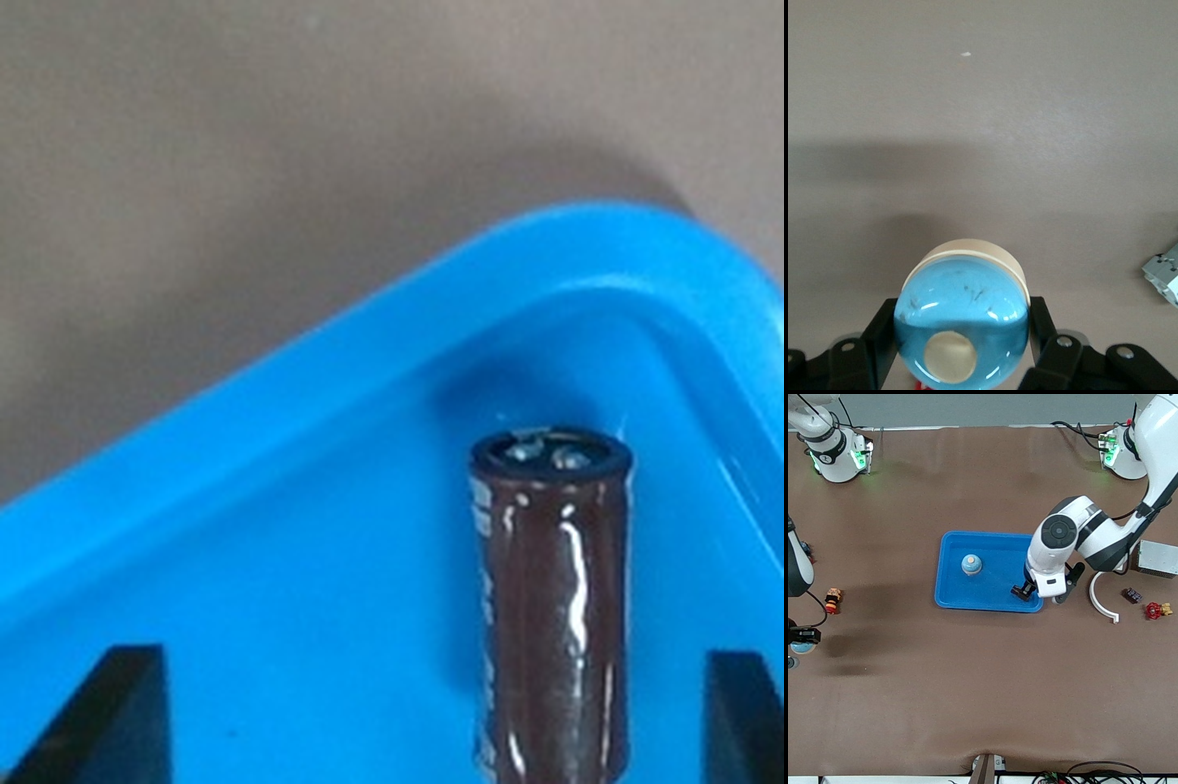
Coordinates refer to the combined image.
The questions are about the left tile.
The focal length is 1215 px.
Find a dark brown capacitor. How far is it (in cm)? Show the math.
Position in the image: (554, 613)
Opposite edges: (485, 615), (626, 615)
Size in pixels = 626 - 485 = 141 px
True size ≈ 2.5 cm
Depth = focal length · true size / size in pixels = 1215 · 2.5 / 141 = 21.5 cm
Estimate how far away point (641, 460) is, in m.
0.23
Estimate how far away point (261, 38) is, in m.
0.22
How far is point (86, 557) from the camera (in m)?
0.23
